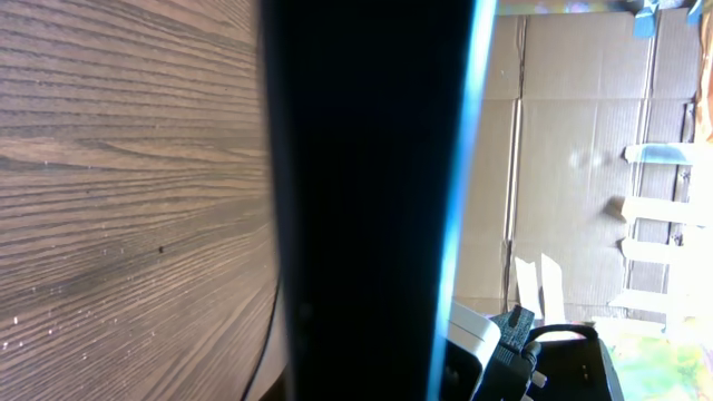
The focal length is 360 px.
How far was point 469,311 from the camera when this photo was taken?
0.172 m

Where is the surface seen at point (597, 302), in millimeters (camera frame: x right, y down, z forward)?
(676, 283, 1007)

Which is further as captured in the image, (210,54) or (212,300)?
(212,300)

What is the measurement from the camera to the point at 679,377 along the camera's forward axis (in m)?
1.009

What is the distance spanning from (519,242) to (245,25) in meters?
0.909

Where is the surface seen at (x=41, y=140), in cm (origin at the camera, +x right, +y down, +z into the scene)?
(-15.5, -3.0, 17.6)

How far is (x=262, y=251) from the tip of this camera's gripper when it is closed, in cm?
36.2

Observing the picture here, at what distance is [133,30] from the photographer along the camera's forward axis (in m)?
0.228

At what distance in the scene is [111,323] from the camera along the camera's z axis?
22.2cm

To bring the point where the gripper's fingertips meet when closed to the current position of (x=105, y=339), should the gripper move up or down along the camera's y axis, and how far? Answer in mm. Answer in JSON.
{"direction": "down", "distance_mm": 50}

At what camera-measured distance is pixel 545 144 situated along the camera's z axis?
0.970 metres

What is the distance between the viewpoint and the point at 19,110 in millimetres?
166

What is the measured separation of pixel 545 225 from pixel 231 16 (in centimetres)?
94.8

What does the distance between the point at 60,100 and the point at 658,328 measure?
1343mm

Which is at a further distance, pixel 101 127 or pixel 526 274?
pixel 526 274

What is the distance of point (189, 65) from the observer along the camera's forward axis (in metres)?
0.286

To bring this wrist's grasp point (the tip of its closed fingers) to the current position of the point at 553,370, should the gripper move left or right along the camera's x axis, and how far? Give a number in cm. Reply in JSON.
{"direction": "right", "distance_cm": 12.2}

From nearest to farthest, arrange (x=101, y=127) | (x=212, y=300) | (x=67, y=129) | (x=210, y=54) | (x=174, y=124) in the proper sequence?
(x=67, y=129)
(x=101, y=127)
(x=174, y=124)
(x=210, y=54)
(x=212, y=300)

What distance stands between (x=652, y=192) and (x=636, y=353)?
460 millimetres

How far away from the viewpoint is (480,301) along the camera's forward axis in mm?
1054

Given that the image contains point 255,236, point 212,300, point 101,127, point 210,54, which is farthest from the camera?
point 255,236

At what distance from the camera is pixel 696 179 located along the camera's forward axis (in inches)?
36.74

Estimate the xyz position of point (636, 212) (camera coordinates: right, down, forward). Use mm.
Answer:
(751, 28, 962)

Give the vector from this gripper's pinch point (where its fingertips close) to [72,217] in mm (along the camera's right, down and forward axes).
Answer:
(-152, -25, 98)

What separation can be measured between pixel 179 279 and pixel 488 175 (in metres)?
0.884

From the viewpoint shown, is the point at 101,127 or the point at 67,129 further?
the point at 101,127

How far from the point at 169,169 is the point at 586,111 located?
3.382ft
